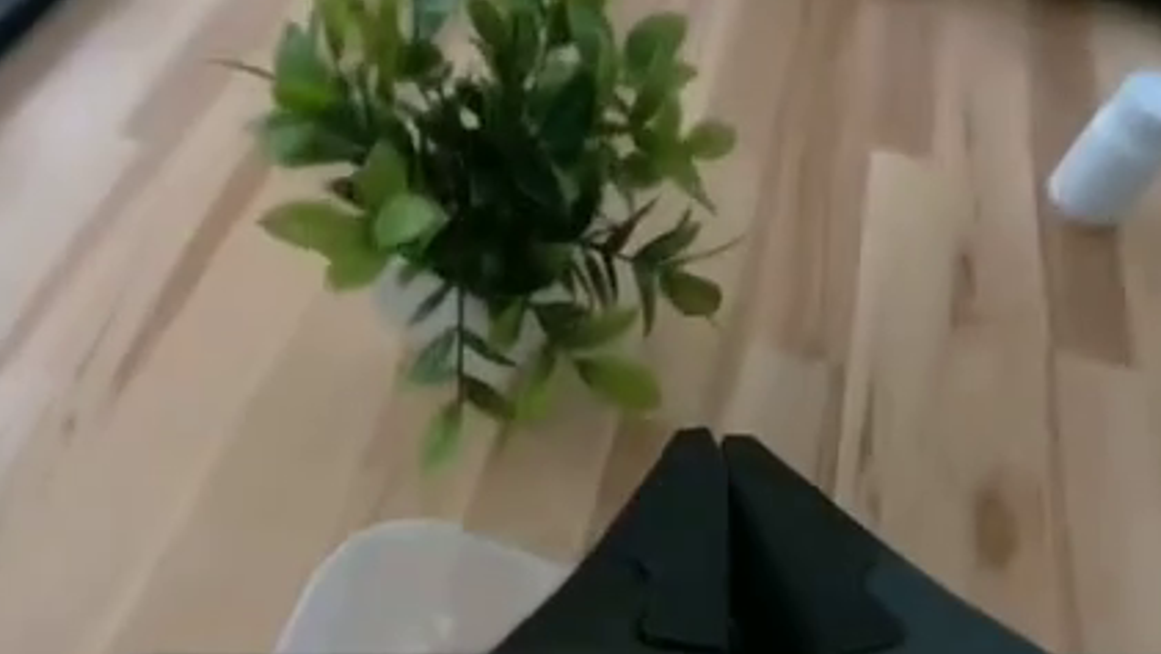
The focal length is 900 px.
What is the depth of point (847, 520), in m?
0.082
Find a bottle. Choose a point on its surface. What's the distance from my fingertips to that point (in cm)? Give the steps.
Where the fingertips would meet: pixel (728, 484), depth: about 11.0 cm
Bottle: pixel (1140, 128), depth: about 40.7 cm
Ahead = object depth - fingertip depth = 40.7 - 11.0 = 29.7 cm
Right of the fingertips: about 21.7 cm
Down from the fingertips: about -11.0 cm
Straight-line distance = sqrt(ahead^2 + right^2 + down^2) = sqrt(29.7^2 + 21.7^2 + (-11.0)^2) = 38.4 cm
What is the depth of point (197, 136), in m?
0.400
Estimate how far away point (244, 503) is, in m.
0.310
